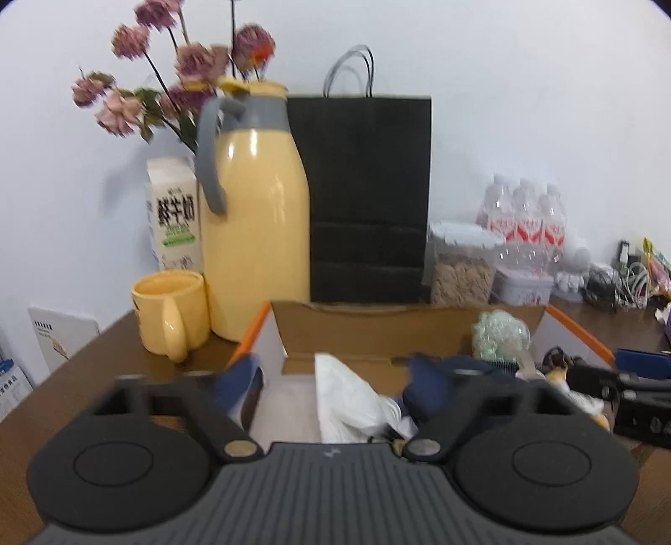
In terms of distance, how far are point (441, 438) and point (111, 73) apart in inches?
34.49

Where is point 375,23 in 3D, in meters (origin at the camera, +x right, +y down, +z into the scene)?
(0.079, -0.485, 0.441)

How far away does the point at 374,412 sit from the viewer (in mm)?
206

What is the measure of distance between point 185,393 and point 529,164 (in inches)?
26.00

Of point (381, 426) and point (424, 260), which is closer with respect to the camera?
point (381, 426)

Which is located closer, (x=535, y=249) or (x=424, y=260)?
(x=424, y=260)

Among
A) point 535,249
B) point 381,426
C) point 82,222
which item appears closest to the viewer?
point 381,426

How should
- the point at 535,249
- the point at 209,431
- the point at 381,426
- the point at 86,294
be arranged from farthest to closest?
the point at 86,294
the point at 535,249
the point at 381,426
the point at 209,431

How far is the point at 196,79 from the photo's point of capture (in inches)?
12.36

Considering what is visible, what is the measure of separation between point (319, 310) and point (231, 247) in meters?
0.119

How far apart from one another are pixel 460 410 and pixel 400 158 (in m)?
0.412

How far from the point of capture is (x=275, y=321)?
0.319m

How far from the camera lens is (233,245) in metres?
0.330

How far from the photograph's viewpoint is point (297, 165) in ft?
1.151

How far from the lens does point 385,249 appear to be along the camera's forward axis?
0.465m

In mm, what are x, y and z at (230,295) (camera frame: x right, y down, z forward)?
(-119, 18, 349)

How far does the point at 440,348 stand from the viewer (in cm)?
32.9

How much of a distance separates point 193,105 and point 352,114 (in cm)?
22.8

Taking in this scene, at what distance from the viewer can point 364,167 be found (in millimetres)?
436

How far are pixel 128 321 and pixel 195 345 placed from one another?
15.3cm

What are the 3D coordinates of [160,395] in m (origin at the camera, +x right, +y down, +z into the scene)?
(-0.050, 0.033, 0.076)

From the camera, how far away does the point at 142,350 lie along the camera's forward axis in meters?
0.330

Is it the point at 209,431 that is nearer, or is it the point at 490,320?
the point at 209,431
